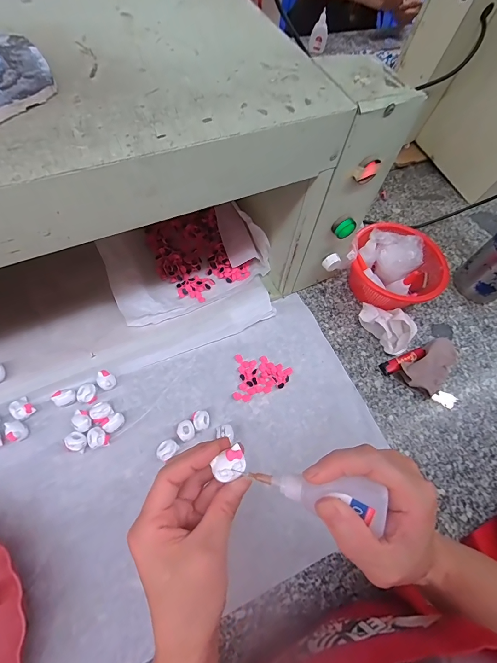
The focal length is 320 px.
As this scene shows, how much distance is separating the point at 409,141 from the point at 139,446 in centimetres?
84.3

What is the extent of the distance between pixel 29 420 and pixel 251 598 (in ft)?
1.10

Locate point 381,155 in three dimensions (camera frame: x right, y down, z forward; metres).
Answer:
(0.137, -0.182, 0.329)

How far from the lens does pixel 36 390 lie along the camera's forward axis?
1.348 feet

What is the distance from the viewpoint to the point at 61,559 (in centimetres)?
34.3

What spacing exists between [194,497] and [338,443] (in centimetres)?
24.0

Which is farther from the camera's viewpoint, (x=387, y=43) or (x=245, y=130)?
(x=387, y=43)

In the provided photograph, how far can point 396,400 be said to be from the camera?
459 millimetres

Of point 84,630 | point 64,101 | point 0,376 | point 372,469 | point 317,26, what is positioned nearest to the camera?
point 372,469

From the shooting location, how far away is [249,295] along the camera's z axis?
490 mm

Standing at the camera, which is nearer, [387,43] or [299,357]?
[299,357]

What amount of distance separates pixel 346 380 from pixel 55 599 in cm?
42.0

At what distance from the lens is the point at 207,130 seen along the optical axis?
237 mm

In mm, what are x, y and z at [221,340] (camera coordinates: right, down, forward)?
(-40, 14, 473)

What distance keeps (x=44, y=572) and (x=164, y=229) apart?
0.47 metres

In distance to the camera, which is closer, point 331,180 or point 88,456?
point 331,180

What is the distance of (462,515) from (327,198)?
0.42 meters

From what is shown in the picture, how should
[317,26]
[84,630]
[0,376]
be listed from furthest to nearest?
[317,26] > [0,376] > [84,630]

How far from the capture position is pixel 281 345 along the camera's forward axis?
0.48 metres

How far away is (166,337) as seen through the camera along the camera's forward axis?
1.506 ft

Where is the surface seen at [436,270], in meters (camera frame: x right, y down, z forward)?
(0.294, -0.095, 0.500)

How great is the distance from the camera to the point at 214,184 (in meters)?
0.27

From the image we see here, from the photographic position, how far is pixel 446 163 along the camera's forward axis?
68.6 centimetres
